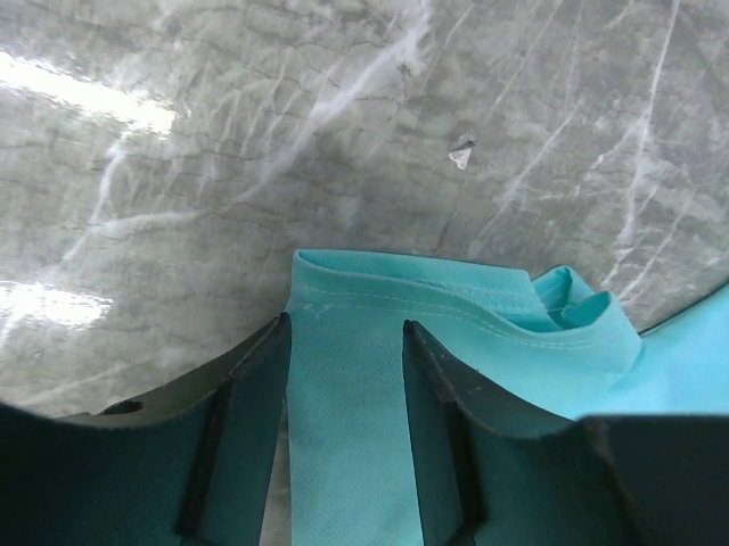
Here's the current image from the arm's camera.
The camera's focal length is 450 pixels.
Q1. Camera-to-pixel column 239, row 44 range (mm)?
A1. About 129 millimetres

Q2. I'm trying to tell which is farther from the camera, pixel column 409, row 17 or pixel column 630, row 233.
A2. Pixel column 630, row 233

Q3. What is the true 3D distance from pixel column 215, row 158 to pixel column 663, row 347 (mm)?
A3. About 219 millimetres

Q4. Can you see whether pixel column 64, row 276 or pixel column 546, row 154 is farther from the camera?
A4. Pixel column 546, row 154

